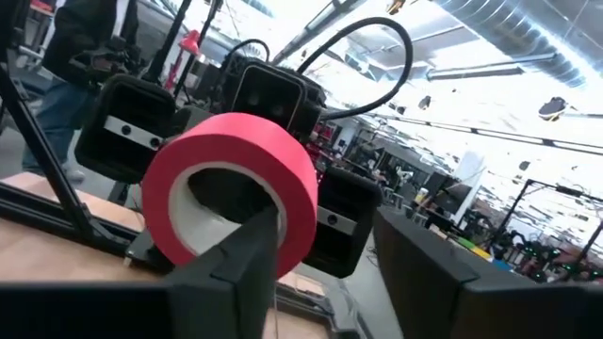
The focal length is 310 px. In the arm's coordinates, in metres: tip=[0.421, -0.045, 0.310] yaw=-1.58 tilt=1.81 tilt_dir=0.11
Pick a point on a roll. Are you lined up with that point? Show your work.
Roll: pixel (300, 207)
Spot straight below the gripper: (319, 239)
Error right in the picture ≈ -0.011 m
Error up in the picture ≈ -0.002 m
Picture right, in the arm's axes = (cos(yaw), sin(yaw)) = (cos(-1.58), sin(-1.58)) = (-0.009, -1.000)
Picture up, in the arm's axes = (-sin(yaw), cos(yaw)) = (1.000, -0.009)
Move = error right × picture right + error up × picture up = -0.011 × (-0.009, -1.000) + (-0.002) × (1.000, -0.009) = (-0.002, 0.011) m
Target = tip + move = (0.421, -0.045) + (-0.002, 0.011) = (0.419, -0.034) m
Distance to move = √((-0.002)² + 0.011²) = 0.011 m
Lined up (within 0.02 m)? 0.011 < 0.02, so yes
